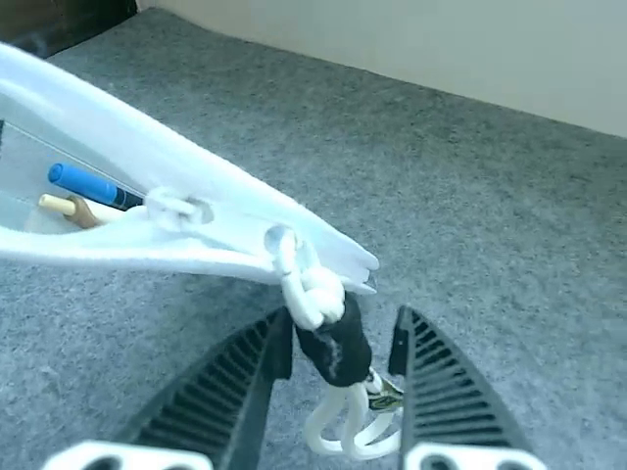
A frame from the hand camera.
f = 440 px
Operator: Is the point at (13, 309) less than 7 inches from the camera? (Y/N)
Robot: N
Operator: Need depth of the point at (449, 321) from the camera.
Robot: 10.4 inches
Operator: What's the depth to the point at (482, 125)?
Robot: 15.4 inches
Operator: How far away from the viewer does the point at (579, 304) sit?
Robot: 10.4 inches
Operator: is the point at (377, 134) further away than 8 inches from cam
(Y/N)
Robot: Y
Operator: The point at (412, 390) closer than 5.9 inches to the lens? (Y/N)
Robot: Y
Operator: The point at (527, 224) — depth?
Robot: 12.2 inches
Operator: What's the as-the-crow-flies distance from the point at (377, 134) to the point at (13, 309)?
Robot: 12.0 inches
